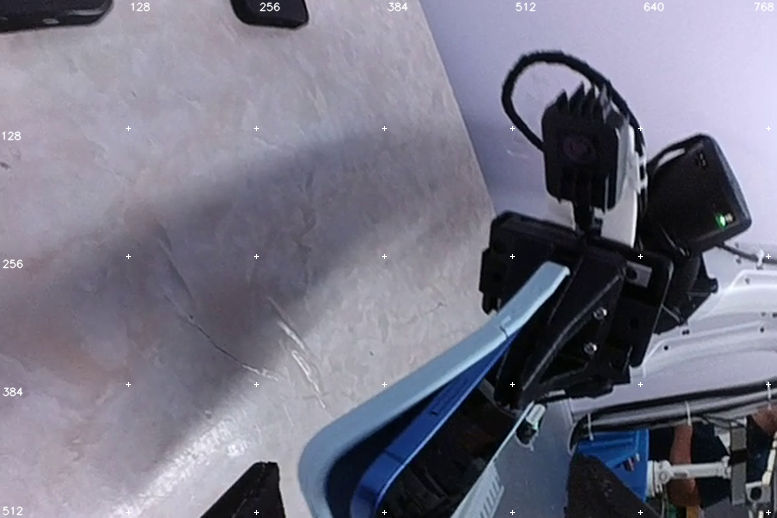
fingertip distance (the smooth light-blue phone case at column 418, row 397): 38 mm
